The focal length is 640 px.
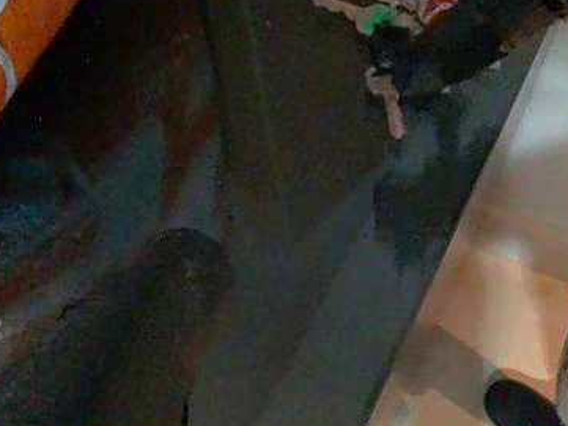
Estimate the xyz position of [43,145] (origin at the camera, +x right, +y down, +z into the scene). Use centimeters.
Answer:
(-11.1, -3.2, 31.6)

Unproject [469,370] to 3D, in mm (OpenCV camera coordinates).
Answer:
(227, 193, 765)

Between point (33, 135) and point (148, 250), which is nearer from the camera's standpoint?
point (148, 250)

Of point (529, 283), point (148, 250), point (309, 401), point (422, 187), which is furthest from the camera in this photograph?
point (529, 283)

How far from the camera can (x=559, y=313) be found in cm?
78.8

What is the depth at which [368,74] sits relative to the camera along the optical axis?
0.316 metres

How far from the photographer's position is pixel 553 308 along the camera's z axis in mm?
792

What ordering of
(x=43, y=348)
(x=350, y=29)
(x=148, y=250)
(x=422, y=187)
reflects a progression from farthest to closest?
(x=350, y=29)
(x=422, y=187)
(x=148, y=250)
(x=43, y=348)

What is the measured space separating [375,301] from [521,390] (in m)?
0.551

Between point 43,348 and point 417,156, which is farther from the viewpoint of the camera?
point 417,156

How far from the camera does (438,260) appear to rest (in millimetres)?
278

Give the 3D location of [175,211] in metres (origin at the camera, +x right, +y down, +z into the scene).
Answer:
(-0.048, -0.001, 0.294)

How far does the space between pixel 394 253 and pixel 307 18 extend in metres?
0.141

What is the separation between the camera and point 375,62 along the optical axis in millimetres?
320

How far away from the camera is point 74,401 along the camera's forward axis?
0.064 m

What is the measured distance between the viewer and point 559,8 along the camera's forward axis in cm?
22.0

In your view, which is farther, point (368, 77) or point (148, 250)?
point (368, 77)

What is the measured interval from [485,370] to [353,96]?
21.89 inches

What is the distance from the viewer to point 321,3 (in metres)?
0.344

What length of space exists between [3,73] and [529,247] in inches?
27.68

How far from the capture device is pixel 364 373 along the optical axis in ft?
0.843

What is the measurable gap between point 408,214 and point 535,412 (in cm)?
53.2
